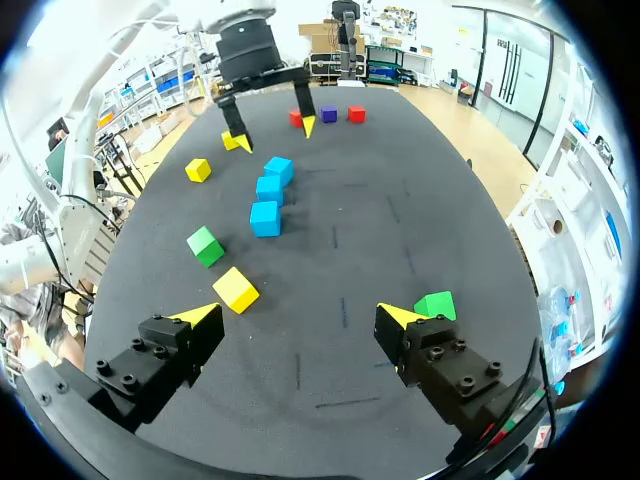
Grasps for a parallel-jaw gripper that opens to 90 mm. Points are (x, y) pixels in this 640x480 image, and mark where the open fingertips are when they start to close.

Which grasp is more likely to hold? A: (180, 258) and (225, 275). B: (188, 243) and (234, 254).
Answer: B

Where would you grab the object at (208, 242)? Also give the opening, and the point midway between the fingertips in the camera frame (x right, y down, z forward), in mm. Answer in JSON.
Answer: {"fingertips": [[190, 259], [224, 236]], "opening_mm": 52, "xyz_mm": [-121, 19, 240]}

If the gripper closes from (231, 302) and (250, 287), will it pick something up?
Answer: No

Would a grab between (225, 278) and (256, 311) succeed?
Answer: Yes

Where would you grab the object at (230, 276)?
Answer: [[231, 324], [249, 266]]

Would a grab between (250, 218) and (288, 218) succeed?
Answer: Yes

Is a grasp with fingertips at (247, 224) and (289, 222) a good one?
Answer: Yes

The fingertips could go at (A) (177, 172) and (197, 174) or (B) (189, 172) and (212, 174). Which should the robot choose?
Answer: B

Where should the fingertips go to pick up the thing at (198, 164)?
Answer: [[183, 183], [217, 164]]

